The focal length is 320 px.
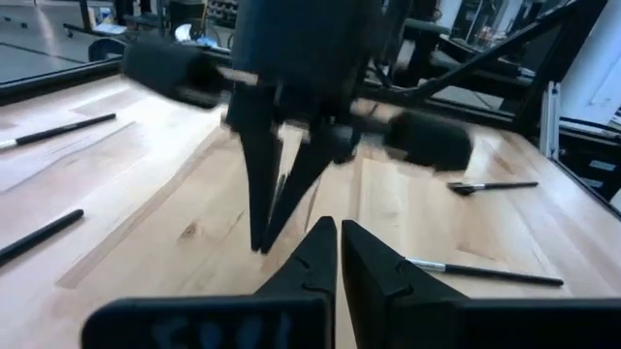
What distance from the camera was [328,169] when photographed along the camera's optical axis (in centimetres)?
35.7

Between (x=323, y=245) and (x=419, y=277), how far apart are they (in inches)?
1.01

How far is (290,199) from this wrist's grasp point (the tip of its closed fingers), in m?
0.07

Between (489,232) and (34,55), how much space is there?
3.85 metres

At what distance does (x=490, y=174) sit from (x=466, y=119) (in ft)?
0.79

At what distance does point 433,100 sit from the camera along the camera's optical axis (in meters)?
0.65

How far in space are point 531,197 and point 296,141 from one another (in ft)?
1.00

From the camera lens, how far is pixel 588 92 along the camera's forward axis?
318.3 cm

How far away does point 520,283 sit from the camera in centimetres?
25.0

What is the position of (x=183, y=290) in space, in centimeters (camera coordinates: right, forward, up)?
(-7.9, 19.1, -6.9)

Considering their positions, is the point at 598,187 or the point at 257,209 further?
the point at 598,187

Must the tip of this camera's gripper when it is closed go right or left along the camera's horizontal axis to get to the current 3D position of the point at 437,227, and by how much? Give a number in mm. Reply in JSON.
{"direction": "right", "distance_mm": 107}

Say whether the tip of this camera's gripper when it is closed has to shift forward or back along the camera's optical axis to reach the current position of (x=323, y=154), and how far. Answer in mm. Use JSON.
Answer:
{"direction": "forward", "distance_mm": 55}

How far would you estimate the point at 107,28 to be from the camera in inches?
140.10

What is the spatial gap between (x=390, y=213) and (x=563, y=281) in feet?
0.50

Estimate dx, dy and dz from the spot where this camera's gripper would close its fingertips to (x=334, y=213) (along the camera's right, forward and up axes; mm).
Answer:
(9, 177, -14)

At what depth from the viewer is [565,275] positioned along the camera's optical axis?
26.9 cm

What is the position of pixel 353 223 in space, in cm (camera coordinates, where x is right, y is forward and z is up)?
(1.3, 10.1, -1.5)

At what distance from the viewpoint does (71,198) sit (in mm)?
241

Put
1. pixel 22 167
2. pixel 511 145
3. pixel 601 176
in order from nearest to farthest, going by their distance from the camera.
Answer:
pixel 22 167, pixel 511 145, pixel 601 176

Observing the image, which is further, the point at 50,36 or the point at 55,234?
the point at 50,36

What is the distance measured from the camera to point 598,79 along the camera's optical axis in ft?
10.23

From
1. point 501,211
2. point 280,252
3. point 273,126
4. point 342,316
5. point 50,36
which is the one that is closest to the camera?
point 273,126

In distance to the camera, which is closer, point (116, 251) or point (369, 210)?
point (116, 251)

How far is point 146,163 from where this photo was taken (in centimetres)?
30.1

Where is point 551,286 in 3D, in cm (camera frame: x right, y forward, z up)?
(19.5, 25.4, -8.9)

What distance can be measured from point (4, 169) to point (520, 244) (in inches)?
18.08
